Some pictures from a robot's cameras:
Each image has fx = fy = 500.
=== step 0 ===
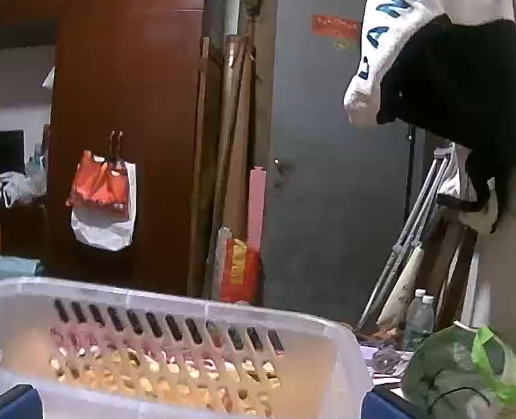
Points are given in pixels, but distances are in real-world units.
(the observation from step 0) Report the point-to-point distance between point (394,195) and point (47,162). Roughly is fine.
6 ft
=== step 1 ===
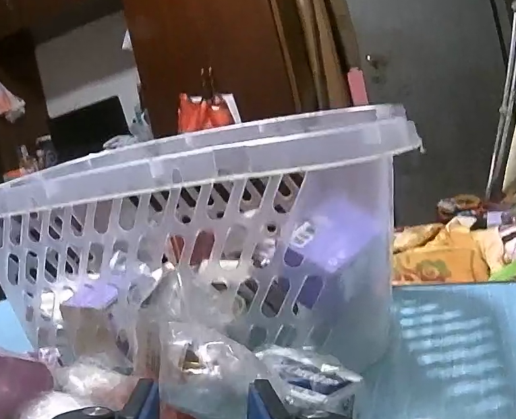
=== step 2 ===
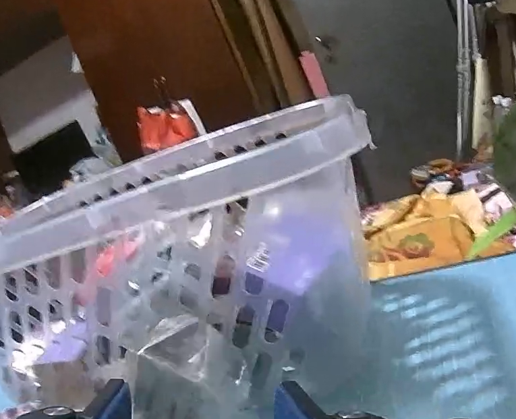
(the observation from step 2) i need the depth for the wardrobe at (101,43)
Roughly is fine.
8 ft
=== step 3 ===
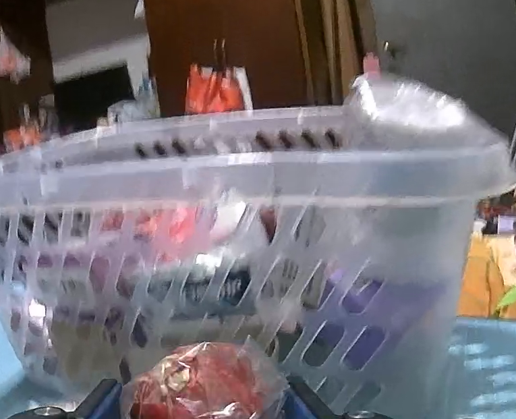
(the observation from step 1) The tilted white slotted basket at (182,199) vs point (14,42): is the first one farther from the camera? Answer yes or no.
no
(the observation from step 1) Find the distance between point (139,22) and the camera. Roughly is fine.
8 ft
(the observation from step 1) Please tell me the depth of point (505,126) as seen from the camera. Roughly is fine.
5 ft
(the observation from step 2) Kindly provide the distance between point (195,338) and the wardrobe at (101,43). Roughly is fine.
8 ft
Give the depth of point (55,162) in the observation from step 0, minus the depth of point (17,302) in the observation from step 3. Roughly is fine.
7 ft
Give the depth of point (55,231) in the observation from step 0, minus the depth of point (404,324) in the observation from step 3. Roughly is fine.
7 ft
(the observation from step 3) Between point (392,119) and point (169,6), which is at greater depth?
point (169,6)
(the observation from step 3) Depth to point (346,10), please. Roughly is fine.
8 ft
